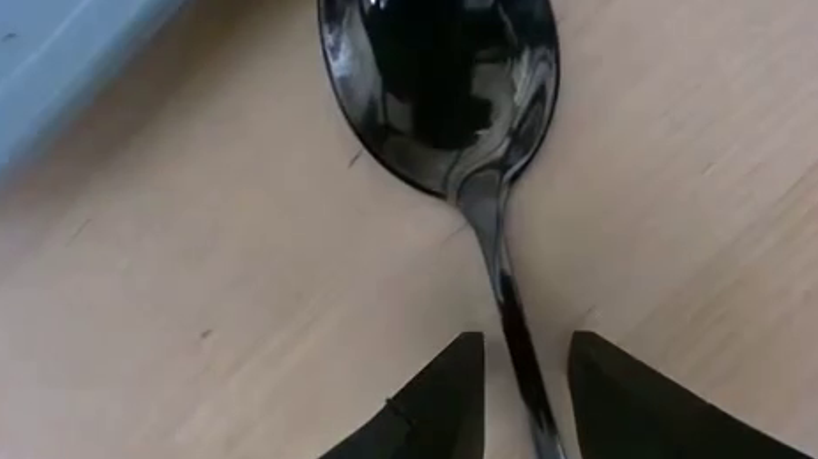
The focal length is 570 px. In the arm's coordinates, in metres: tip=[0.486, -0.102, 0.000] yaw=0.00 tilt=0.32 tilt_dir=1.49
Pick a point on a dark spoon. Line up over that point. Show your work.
Dark spoon: at (440, 67)
Where the gripper would land: (517, 357)
Error right in the image ≈ -0.014 m
Error up in the image ≈ 0.054 m
Image right, in the arm's axes = (cos(yaw), sin(yaw)) = (cos(0.00), sin(0.00)) = (1.000, 0.000)
Image up, in the arm's axes = (-sin(yaw), cos(yaw)) = (0.000, 1.000)
Move = error right × image right + error up × image up = -0.014 × (1.000, 0.000) + 0.054 × (0.000, 1.000) = (-0.014, 0.054) m
Target = tip + move = (0.486, -0.102) + (-0.014, 0.054) = (0.472, -0.048) m
Distance to move = √((-0.014)² + 0.054²) = 0.056 m
Already lined up (within 0.02 m)? 0.056 ≥ 0.02, so no
